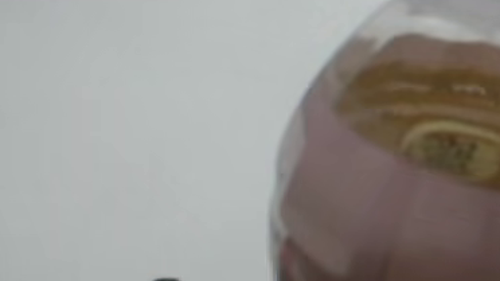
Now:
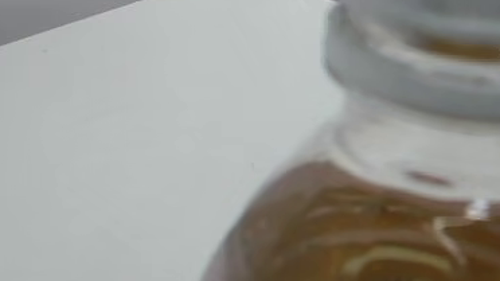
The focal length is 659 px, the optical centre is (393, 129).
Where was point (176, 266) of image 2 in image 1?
[219, 189]
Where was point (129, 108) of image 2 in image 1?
[171, 48]
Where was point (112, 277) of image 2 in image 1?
[161, 194]
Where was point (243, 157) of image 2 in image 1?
[279, 98]
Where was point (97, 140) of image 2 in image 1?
[142, 75]
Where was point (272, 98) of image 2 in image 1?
[305, 46]
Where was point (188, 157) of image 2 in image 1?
[228, 95]
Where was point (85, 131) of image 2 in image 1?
[131, 66]
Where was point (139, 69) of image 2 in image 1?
[179, 13]
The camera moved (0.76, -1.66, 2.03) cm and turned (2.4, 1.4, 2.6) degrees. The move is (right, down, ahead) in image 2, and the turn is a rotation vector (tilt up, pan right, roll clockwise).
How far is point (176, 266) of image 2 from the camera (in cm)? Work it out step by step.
Same point in image 1: (219, 189)
Lens distortion: small
With the camera's turn undone = (219, 189) rotated by (-2.4, -1.4, -2.6) degrees = (204, 226)
Parallax in y = 226 − 266 = -40 px
Pixels from centre = 226 − 129 = 97 px
Depth = (focal length × move down − pixels from centre × move ahead) / parallax = (659 × (-1.66) − 97 × 2.03) / (-40) = (-1093.94 − 196.91) / (-40) = -1290.85 / (-40) = 32.3 cm
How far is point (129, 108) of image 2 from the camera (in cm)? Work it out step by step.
Same point in image 1: (171, 48)
Lens distortion: small
With the camera's turn undone = (171, 48) rotated by (-2.4, -1.4, -2.6) degrees = (151, 86)
Parallax in x = 151 − 129 = 22 px
Pixels from centre = 151 − 393 = -242 px
Depth = (focal length × move right − pixels from centre × move ahead) / parallax = (659 × 0.76 − (-242) × 2.03) / 22 = (500.84 − (-491.26)) / 22 = 992.1 / 22 = 45.1 cm
